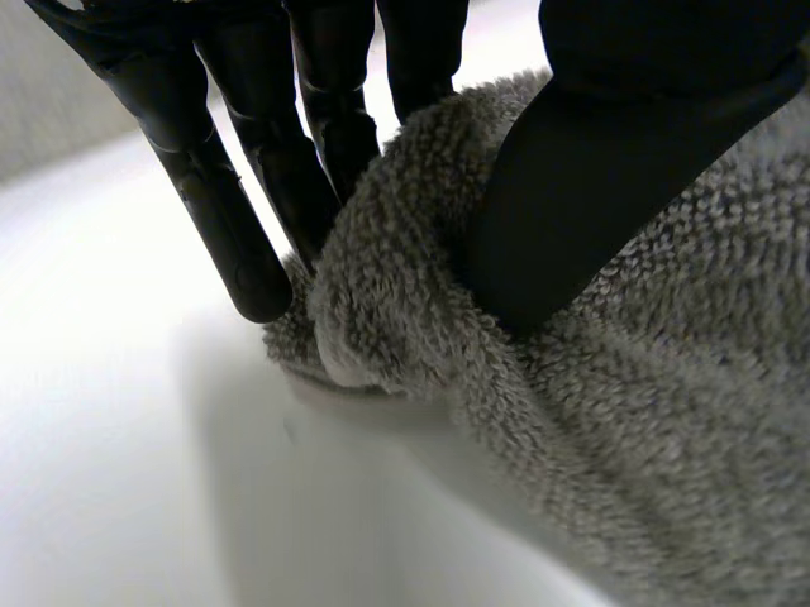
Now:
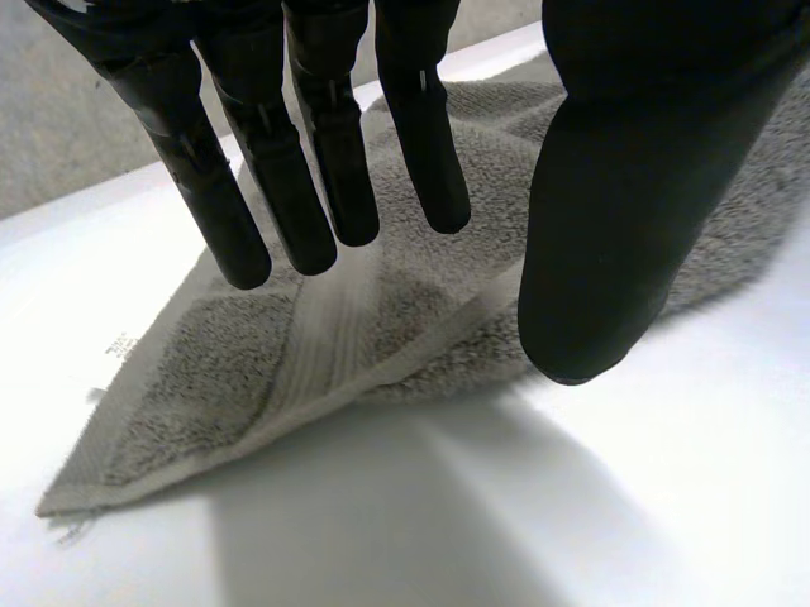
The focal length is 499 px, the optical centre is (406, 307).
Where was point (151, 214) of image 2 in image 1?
[57, 249]
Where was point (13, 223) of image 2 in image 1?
out of view
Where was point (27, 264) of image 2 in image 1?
out of view
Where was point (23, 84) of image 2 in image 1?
out of view
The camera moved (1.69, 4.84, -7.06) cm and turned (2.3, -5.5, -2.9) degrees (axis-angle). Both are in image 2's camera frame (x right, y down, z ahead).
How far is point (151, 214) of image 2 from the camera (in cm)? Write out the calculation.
In image 1: (57, 249)
Lens distortion: small
With the camera's turn undone = (57, 249) rotated by (-2.3, 5.5, 2.9) degrees = (128, 257)
Disparity in y = 257 - 214 = 43 px
Pixels from centre = 257 - 307 = -50 px
Depth = (focal length × move down - pixels from centre × move ahead) / disparity = (499 × 4.84 - (-50) × (-7.06)) / 43 = (2415.16 - 353) / 43 = 2062.16 / 43 = 48.0 cm
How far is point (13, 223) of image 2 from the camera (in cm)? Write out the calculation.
In image 1: out of view, so can't triangulate
Depth ≈ 52.2 cm
